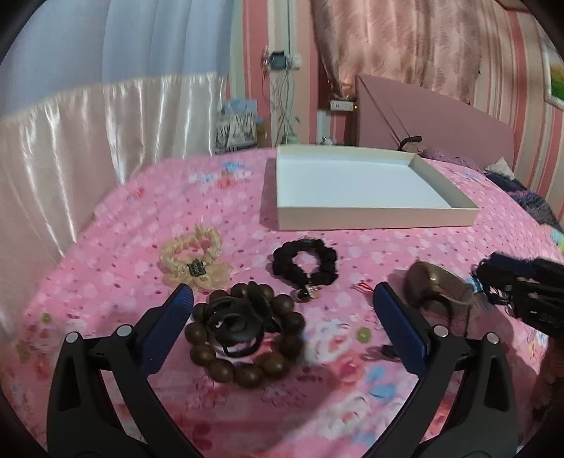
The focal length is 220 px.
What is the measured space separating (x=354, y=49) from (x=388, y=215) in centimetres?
128.0

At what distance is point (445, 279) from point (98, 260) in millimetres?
390

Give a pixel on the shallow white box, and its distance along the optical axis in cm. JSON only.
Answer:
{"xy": [374, 215], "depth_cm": 24.6}

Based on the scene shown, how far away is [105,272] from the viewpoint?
0.179 meters

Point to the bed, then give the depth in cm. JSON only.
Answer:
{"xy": [106, 254], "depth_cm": 20.8}

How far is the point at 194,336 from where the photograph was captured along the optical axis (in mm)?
142

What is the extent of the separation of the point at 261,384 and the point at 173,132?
70.0cm

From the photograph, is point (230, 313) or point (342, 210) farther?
point (342, 210)

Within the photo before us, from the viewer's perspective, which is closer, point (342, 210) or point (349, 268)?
point (349, 268)

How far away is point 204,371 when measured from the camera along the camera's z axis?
0.128 m

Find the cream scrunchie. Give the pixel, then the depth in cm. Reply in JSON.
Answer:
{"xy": [192, 259], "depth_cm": 21.1}

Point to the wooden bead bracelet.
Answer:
(247, 338)

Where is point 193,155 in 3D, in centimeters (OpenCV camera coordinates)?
(-32.0, -25.0, 71.5)

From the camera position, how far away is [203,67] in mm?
577

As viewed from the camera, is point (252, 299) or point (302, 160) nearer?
point (252, 299)

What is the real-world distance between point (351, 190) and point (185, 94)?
615mm

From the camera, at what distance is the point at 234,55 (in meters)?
0.978

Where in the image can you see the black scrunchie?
(305, 262)

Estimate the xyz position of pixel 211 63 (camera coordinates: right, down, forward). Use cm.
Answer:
(-25.3, -57.3, 59.1)

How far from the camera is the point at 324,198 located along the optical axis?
12.64 inches

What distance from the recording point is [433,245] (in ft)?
0.764

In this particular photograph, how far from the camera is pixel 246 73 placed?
3.469 feet
